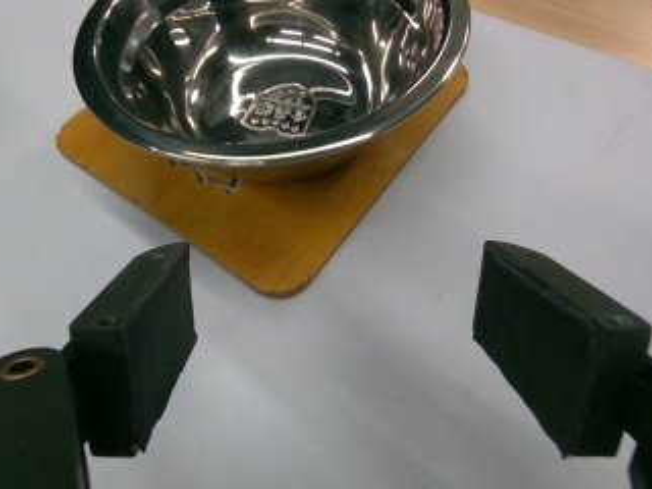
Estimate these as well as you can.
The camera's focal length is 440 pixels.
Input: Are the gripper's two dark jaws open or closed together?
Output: Open, with a gap between them
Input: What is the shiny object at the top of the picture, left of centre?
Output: It is a shiny metal bowl.
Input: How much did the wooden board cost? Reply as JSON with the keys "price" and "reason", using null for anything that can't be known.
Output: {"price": null, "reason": "The photo does not show what the board cost."}
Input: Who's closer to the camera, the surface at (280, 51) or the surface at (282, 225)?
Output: That's the surface at (282, 225).
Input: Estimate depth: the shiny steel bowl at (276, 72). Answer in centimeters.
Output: It's about 20.3 cm away.
